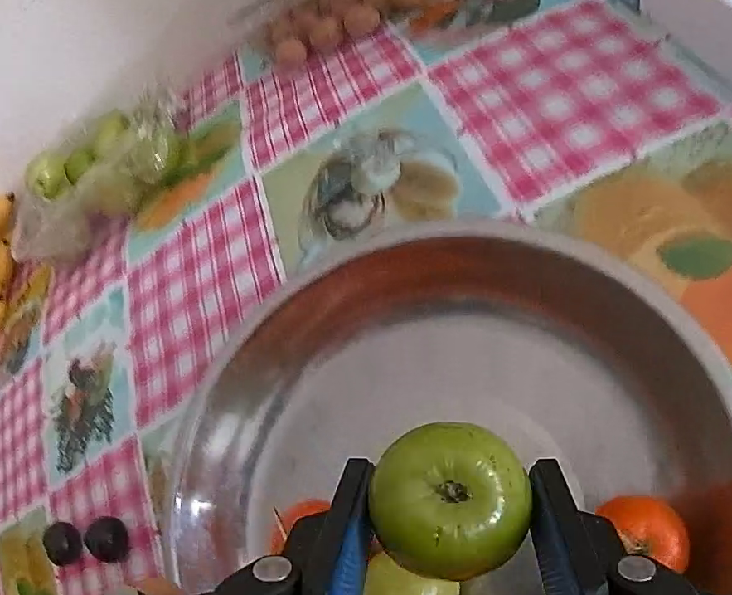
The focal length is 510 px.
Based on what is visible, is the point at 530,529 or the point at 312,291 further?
the point at 312,291

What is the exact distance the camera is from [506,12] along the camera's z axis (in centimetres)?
28.0

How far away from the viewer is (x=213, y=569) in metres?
0.194

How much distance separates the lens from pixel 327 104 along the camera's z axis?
1.014 ft

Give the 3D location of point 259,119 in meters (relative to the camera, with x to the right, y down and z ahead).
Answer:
(-0.080, -0.129, 0.348)

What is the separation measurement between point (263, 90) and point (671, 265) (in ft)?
1.045

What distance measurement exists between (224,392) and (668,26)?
0.298 metres

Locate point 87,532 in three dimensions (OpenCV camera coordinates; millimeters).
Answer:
(-165, 126, 237)

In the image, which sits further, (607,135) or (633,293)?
(607,135)

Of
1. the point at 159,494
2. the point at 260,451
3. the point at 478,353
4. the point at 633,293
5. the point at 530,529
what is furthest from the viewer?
the point at 159,494

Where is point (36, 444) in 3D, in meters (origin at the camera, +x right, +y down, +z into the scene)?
(-0.268, 0.106, 0.331)

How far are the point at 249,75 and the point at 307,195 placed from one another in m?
0.182

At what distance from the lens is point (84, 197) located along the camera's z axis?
1.116 feet

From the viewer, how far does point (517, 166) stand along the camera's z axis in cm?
22.9

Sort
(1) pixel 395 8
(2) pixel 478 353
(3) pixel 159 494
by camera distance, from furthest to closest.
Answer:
(1) pixel 395 8, (3) pixel 159 494, (2) pixel 478 353

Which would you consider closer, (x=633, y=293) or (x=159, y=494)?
(x=633, y=293)

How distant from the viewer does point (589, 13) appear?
0.829 feet

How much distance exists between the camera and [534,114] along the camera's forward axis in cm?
23.8

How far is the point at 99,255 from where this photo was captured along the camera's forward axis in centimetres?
37.6

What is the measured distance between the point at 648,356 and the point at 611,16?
21.9 cm

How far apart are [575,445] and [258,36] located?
1.019ft

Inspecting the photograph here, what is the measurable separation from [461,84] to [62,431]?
1.156 feet

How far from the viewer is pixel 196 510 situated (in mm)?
203
